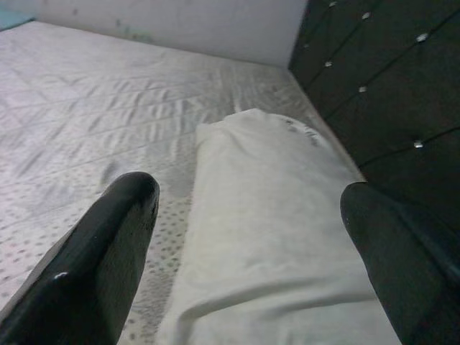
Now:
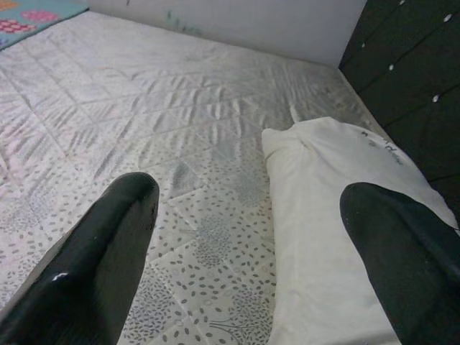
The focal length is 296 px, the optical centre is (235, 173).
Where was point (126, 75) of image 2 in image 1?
[67, 80]
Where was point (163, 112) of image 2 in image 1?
[101, 114]
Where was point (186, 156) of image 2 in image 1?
[119, 154]
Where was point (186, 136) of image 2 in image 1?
[122, 136]
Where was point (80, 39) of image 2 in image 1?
[20, 47]
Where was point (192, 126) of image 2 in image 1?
[130, 126]
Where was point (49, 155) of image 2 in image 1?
out of view
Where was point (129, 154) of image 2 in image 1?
[59, 154]
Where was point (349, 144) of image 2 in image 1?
[269, 130]
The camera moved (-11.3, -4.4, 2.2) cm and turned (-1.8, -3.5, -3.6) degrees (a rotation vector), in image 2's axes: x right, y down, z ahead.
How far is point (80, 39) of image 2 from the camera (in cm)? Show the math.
In image 1: (20, 47)
Lens distortion: small
Without the rotation = (20, 47) rotated by (1.8, 3.5, 3.6) degrees = (52, 29)
Parallax in x = 52 - 80 = -28 px
Pixels from centre = 52 - 235 = -183 px
Depth = (focal length × move right - pixels from centre × move ahead) / parallax = (296 × (-11.3) - (-183) × 2.2) / (-28) = (-3344.8 - (-402.6)) / (-28) = -2942.2 / (-28) = 105.1 cm
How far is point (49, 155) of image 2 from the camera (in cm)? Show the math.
In image 1: out of view, so can't triangulate
Depth by eye ≈ 58.5 cm
